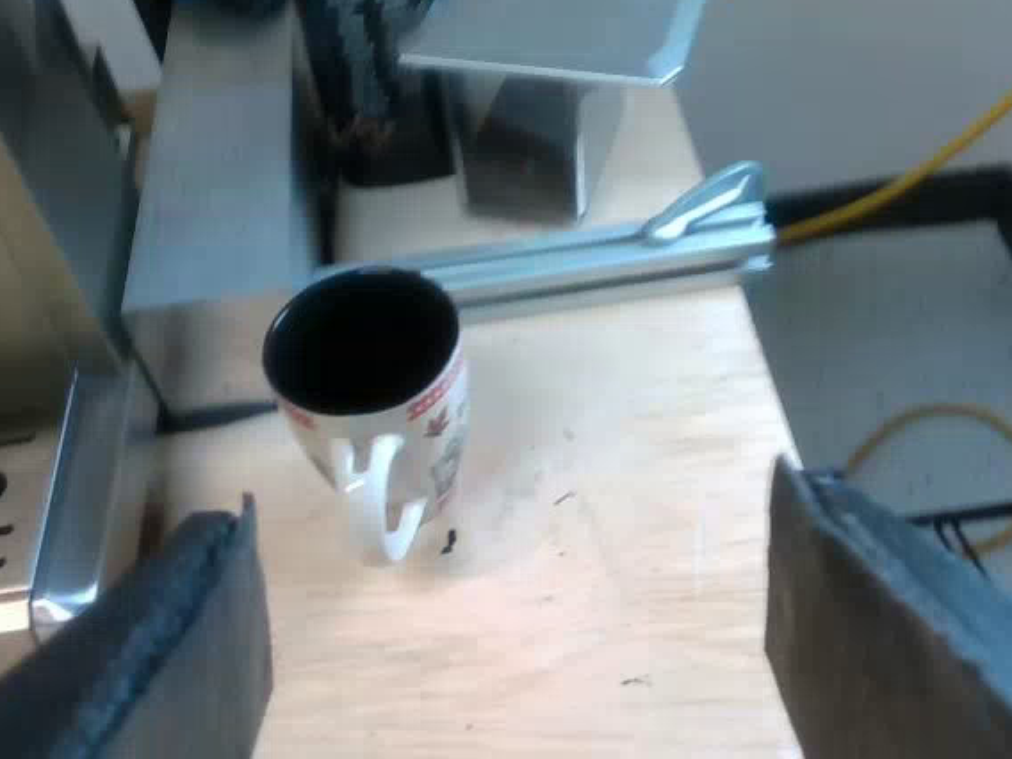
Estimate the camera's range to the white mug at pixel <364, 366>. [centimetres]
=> 48.6 cm.
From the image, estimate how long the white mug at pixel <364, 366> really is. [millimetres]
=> 112 mm.
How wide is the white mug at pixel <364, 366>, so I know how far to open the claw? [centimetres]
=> 7.2 cm.
